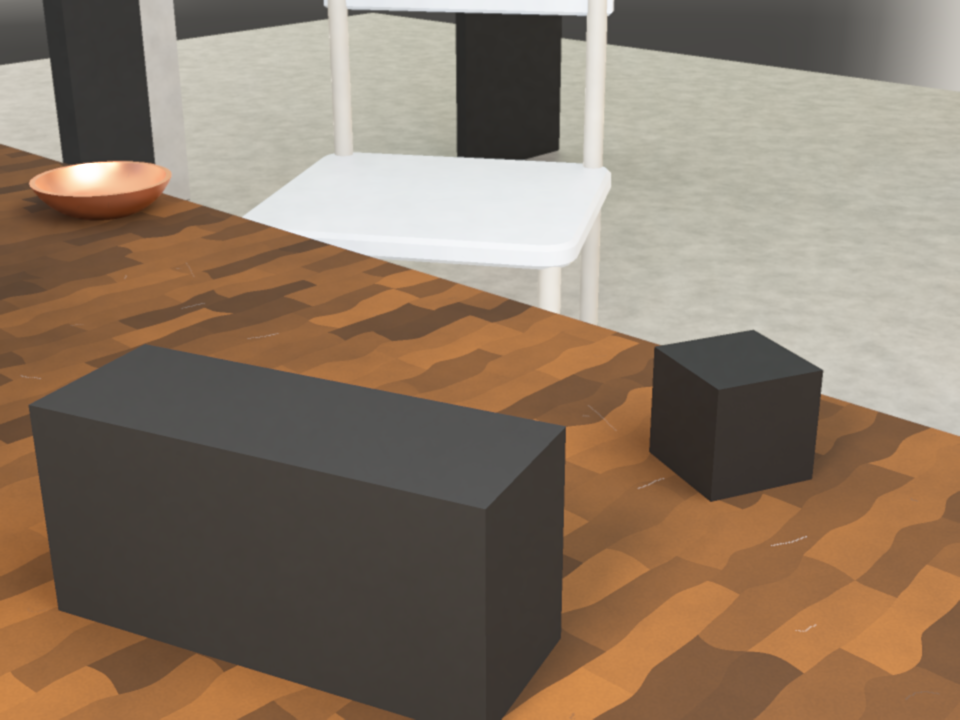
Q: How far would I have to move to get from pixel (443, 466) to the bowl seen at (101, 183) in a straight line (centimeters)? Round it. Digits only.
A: 52
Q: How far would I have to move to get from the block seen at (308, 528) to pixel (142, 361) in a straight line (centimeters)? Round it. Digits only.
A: 9
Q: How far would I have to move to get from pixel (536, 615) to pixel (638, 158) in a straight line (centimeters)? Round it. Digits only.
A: 364
